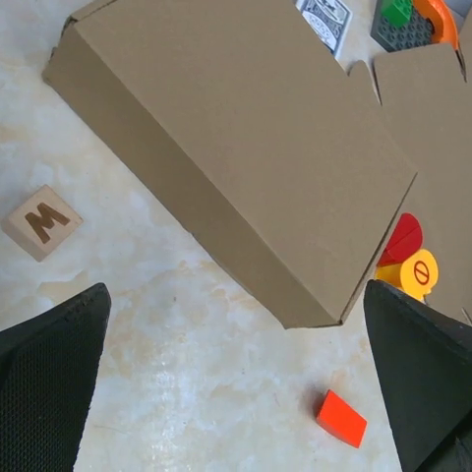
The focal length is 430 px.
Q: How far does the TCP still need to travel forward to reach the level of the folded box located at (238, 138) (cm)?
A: 15.3 centimetres
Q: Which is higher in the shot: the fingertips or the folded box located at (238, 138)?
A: The folded box located at (238, 138)
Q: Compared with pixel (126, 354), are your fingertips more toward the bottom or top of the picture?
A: Top
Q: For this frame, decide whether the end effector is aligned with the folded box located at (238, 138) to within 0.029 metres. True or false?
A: False
